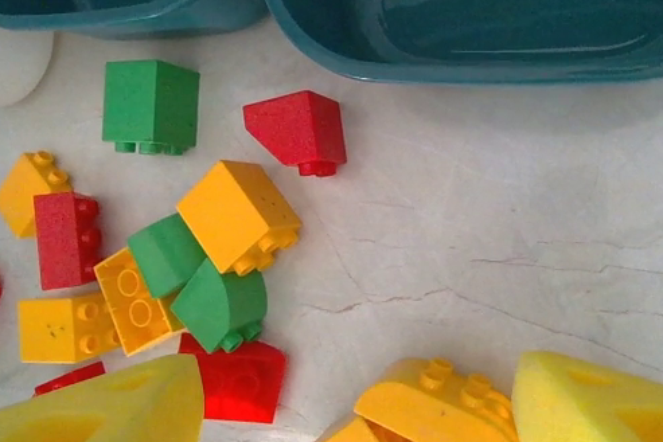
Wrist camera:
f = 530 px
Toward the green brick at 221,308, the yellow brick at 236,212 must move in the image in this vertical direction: down.
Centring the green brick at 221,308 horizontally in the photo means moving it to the right.
